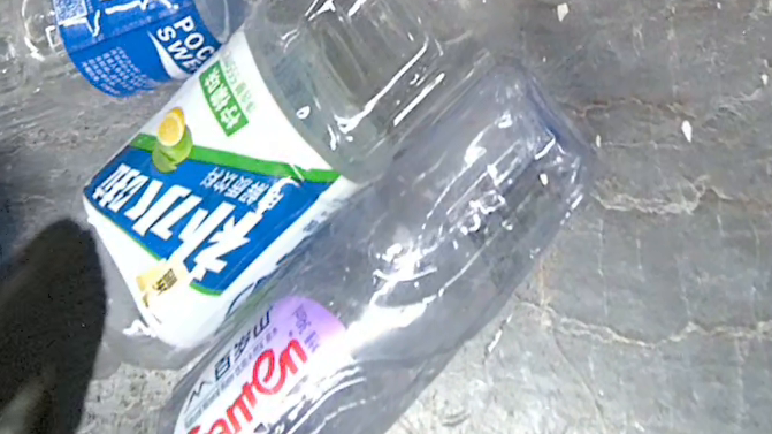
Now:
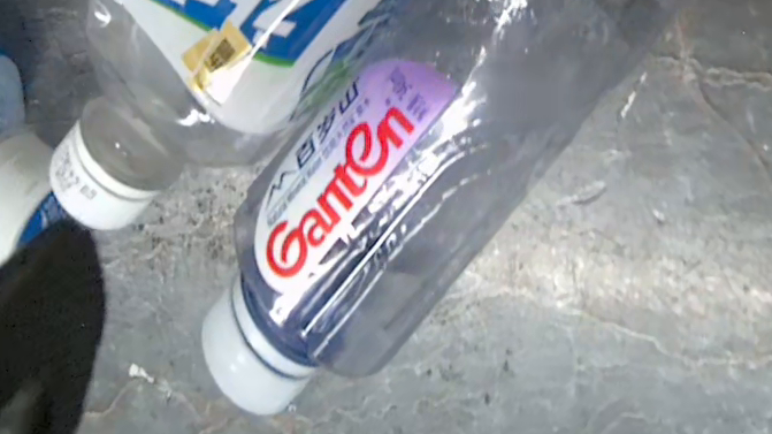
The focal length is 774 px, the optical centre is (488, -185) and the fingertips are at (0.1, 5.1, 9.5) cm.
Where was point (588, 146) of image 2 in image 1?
[459, 374]
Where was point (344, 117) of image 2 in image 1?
[256, 341]
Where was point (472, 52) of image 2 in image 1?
[360, 300]
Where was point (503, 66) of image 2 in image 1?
[383, 314]
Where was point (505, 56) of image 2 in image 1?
[386, 307]
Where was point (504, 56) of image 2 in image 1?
[385, 307]
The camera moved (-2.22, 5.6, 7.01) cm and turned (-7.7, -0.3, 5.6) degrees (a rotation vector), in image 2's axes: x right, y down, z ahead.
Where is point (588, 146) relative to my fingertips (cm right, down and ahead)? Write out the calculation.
Match in image 1: (459, 374)
Lens distortion: small, but non-square pixels can throw off triangulation
Estimated depth ≈ 22.9 cm
Right of the camera ≈ 3.0 cm
Down from the camera ≈ 9.1 cm
Offset = (right, down, depth) − fingertips = (3.0, 9.1, 22.9) − (0.1, 5.1, 9.5) = (2.9, 4.0, 13.4) cm
Between the fingers? no
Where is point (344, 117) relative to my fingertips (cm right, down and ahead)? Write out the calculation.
Match in image 1: (256, 341)
Lens distortion: small, but non-square pixels can throw off triangulation
Estimated depth ≈ 19.0 cm
Right of the camera ≈ -3.5 cm
Down from the camera ≈ 6.9 cm
Offset = (right, down, depth) − fingertips = (-3.5, 6.9, 19.0) − (0.1, 5.1, 9.5) = (-3.6, 1.8, 9.5) cm
Between the fingers? no
